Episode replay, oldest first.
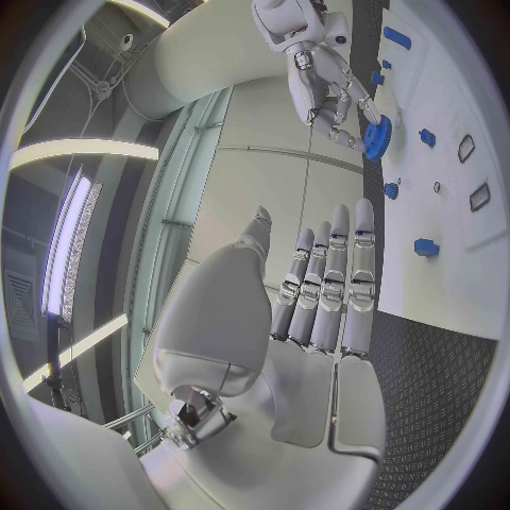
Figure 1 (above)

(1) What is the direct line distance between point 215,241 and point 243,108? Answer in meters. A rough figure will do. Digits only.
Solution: 1.11
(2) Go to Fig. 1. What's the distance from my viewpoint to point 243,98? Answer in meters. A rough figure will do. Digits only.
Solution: 1.16
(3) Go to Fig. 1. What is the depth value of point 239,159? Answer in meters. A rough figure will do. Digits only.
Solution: 1.15
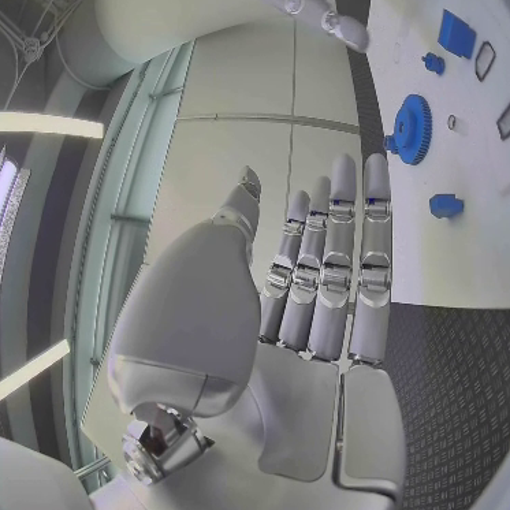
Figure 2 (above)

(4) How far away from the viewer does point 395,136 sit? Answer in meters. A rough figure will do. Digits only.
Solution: 0.16
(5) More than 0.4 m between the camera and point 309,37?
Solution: yes
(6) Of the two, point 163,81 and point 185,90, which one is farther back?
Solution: point 163,81
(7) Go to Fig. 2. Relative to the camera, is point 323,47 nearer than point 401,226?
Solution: no
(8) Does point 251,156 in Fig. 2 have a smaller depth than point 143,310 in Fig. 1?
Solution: yes
